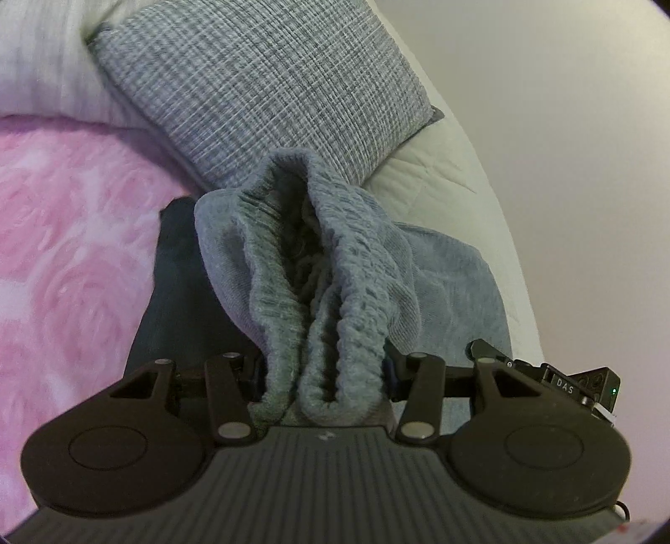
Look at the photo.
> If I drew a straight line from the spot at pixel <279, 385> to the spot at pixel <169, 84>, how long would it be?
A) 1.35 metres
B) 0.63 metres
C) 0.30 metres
C)
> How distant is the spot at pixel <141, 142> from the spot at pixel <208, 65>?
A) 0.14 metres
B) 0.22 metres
A)
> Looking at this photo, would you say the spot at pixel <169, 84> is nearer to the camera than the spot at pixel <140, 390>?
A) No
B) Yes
A)
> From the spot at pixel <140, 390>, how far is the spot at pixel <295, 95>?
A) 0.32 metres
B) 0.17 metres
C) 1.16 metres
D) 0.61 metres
A)
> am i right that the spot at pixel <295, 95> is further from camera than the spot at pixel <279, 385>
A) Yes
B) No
A)
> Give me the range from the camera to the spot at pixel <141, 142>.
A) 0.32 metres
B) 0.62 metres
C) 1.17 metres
A)
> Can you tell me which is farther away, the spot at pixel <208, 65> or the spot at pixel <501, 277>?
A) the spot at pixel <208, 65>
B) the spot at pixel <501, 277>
B)
